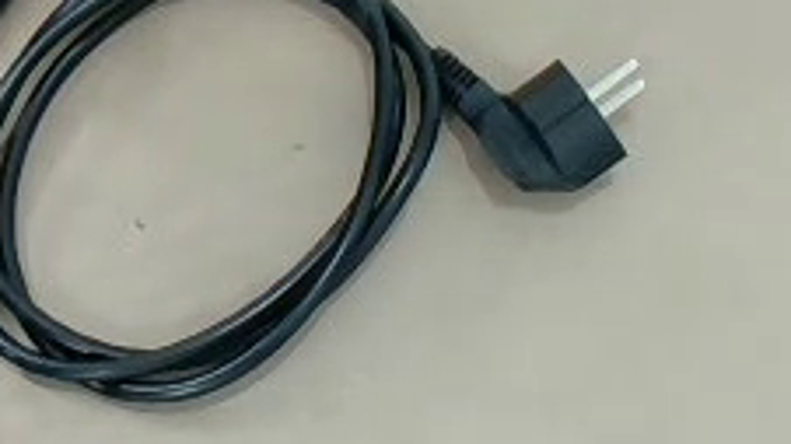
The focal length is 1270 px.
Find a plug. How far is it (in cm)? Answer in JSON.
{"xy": [544, 134], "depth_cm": 37.0}
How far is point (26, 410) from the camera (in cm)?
38.2
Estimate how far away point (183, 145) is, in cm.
40.5
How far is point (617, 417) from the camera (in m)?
0.370
